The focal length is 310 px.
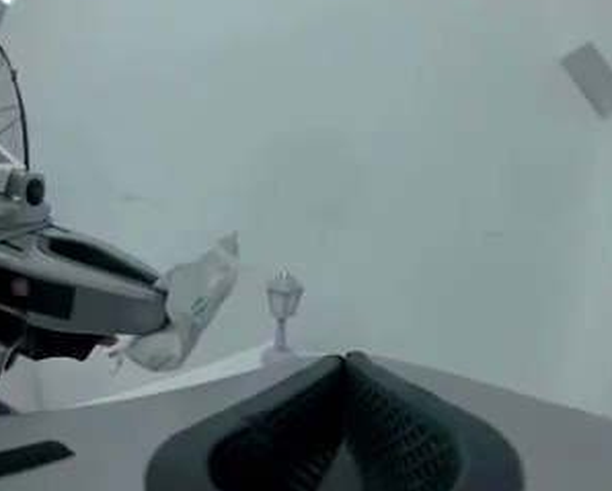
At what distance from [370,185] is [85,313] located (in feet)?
2.776

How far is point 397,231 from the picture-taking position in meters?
0.908

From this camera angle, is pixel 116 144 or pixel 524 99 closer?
pixel 524 99

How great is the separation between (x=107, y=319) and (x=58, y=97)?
1461 millimetres

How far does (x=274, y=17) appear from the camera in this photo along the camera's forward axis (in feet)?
2.914

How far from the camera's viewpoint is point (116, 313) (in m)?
0.155

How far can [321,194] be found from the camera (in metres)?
0.930

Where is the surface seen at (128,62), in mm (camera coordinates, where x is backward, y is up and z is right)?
(-987, 667, -696)

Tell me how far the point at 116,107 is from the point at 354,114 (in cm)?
88.4

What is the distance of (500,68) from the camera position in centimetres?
80.5

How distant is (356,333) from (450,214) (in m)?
0.470

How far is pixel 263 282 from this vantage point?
98.7cm

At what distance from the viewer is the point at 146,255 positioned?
1055 mm

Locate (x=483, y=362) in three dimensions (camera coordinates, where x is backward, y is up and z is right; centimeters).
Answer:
(-91.3, -40.1, 56.9)

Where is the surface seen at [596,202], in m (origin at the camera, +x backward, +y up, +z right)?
(-0.802, 0.116, 0.994)

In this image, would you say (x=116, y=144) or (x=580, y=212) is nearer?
(x=580, y=212)

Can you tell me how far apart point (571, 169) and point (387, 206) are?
66.6 centimetres

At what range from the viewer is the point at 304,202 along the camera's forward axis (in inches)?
36.99

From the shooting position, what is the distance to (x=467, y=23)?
0.800 m

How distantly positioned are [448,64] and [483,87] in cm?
13.8
